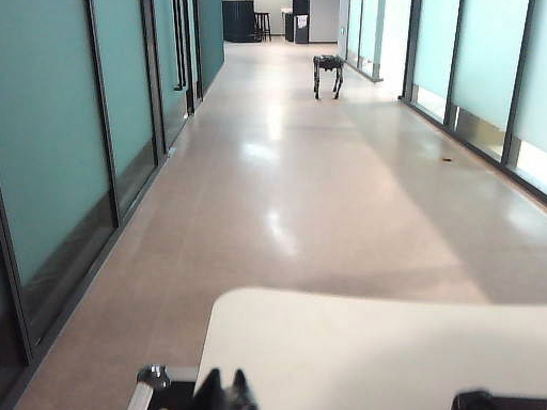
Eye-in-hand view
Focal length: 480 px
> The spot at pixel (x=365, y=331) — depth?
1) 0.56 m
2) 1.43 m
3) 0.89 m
1)
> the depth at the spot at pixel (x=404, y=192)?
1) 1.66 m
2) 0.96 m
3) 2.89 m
3)
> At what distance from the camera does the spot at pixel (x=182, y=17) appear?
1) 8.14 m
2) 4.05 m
2)
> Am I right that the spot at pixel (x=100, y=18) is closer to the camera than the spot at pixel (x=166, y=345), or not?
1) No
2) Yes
1)
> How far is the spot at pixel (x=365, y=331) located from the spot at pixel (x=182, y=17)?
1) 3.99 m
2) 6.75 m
1)
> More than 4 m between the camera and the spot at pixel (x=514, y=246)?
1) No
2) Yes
1)
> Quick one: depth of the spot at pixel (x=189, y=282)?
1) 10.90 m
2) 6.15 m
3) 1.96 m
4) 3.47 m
3)
